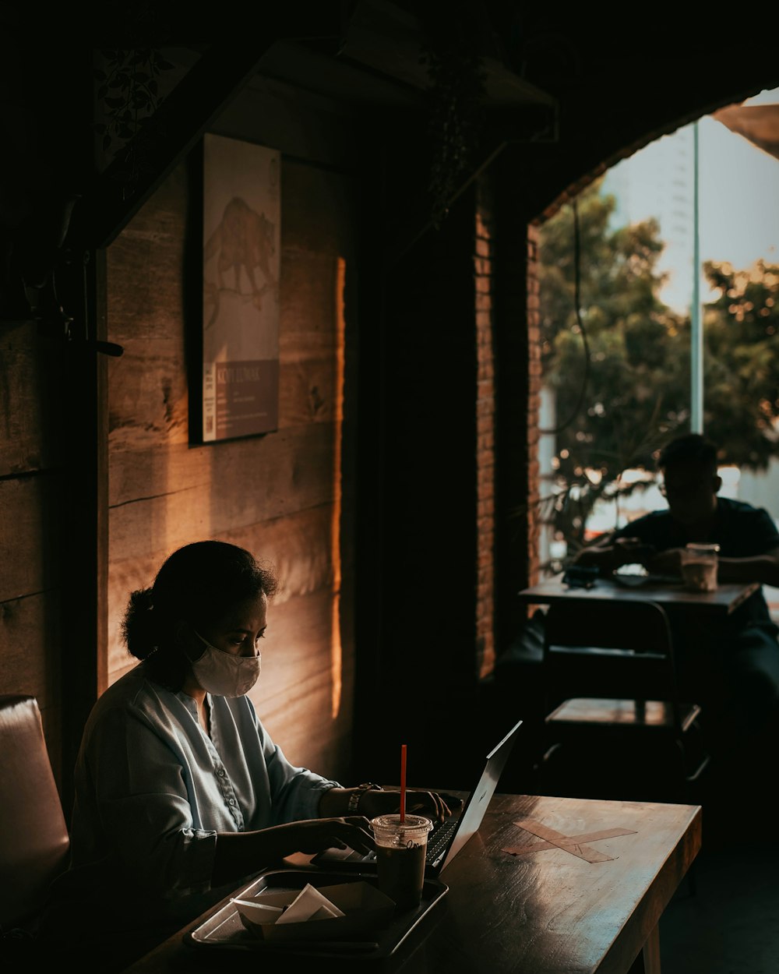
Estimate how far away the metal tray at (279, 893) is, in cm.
178.4
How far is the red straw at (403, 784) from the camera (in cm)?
192.8
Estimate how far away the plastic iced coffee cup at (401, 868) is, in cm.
189.1
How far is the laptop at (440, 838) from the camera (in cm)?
207.6
